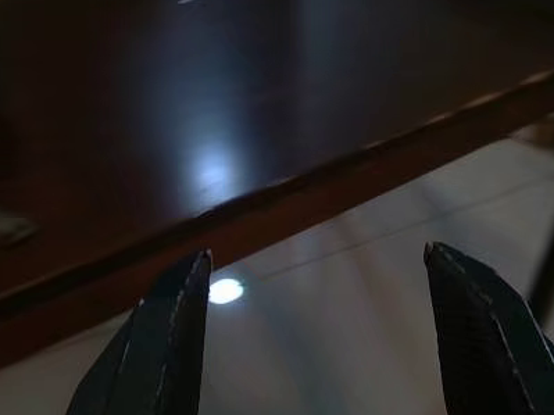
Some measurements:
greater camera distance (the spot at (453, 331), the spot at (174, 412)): The spot at (453, 331).
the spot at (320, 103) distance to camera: 44.9 centimetres.
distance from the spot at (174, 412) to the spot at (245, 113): 37.6 centimetres.
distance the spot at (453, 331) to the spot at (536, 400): 2.5 centimetres.
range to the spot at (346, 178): 40.0 centimetres.
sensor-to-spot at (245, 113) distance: 43.9 centimetres.
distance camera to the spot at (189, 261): 10.5 centimetres.
